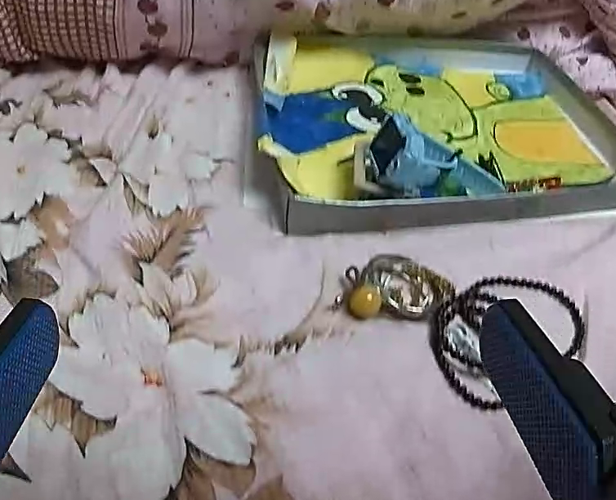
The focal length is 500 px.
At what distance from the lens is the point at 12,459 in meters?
0.196

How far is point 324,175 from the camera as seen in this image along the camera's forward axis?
388mm

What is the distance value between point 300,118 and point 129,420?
303mm

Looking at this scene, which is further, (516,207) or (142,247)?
(516,207)

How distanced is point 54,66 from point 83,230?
26.2 cm

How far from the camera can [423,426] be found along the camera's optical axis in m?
0.246

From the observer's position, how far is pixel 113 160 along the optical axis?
0.359 meters

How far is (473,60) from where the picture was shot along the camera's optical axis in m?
0.533

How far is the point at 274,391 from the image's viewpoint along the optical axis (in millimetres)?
253

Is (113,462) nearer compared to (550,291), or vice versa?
(113,462)

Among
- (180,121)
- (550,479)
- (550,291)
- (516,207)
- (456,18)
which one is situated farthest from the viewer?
(456,18)

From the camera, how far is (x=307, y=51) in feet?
1.592

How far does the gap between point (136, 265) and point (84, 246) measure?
0.037 meters

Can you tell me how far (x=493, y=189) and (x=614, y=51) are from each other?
1.185ft

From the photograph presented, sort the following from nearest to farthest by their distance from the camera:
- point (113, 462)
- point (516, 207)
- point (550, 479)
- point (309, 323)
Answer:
point (550, 479) → point (113, 462) → point (309, 323) → point (516, 207)

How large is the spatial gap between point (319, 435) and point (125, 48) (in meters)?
0.387

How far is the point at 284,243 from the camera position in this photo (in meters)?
0.333

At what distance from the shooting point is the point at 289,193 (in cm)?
31.8

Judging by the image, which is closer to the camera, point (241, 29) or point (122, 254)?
point (122, 254)

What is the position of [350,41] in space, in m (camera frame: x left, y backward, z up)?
(-0.048, -0.494, 0.217)

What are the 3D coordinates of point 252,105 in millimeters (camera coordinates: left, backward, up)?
(50, -443, 131)

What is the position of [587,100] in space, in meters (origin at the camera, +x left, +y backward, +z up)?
(-0.308, -0.467, 0.148)

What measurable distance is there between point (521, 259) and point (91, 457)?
0.302 m
